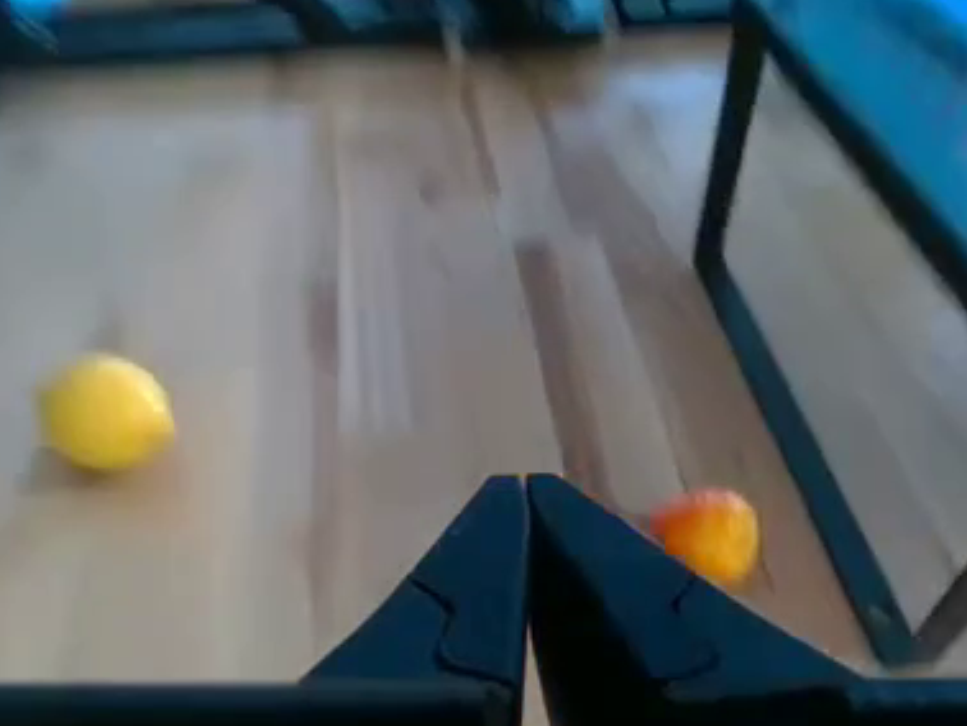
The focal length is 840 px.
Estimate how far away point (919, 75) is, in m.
0.26
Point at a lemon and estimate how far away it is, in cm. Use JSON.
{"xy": [108, 412], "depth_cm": 30.8}
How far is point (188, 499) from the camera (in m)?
0.32
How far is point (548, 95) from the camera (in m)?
0.52
